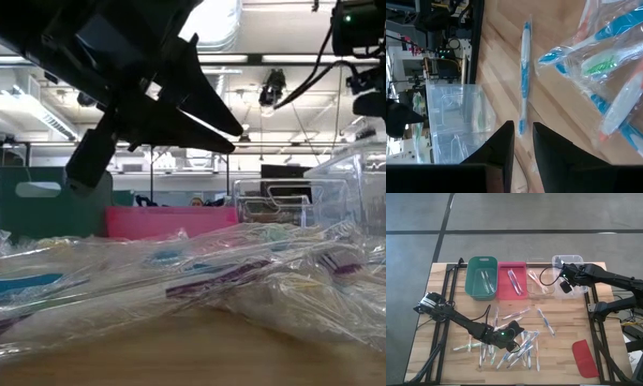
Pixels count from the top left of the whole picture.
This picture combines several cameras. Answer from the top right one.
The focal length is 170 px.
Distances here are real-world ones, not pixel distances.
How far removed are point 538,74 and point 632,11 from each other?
0.147 meters

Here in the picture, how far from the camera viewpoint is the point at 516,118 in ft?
1.097

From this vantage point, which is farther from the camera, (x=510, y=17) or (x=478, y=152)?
(x=510, y=17)

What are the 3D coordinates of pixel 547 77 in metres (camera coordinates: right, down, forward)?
(0.046, -0.026, 0.241)

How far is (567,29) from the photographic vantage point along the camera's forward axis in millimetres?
202

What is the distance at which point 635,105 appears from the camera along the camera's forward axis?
0.138 m

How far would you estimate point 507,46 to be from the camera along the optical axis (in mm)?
341

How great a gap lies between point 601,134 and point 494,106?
1.006 ft

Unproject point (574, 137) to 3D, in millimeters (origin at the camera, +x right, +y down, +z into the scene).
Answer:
(71, 49, 208)

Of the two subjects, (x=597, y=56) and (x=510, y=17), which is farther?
(x=510, y=17)

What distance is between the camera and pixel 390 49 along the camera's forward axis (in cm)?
390.1

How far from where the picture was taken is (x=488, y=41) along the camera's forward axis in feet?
1.397

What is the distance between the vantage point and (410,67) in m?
4.091

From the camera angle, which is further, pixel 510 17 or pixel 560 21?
pixel 510 17

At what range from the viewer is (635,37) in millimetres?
124

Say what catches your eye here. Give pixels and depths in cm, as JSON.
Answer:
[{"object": "blue brush", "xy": [523, 75], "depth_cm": 28.1}]

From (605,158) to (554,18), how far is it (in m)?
0.169

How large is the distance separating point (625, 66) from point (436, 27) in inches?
16.62
